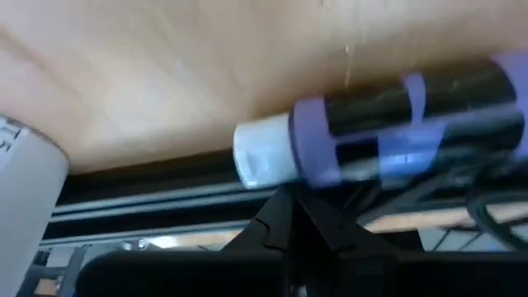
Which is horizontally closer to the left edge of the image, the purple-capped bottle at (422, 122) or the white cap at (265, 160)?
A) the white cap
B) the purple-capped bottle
A
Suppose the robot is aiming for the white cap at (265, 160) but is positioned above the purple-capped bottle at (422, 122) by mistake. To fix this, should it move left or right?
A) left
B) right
A
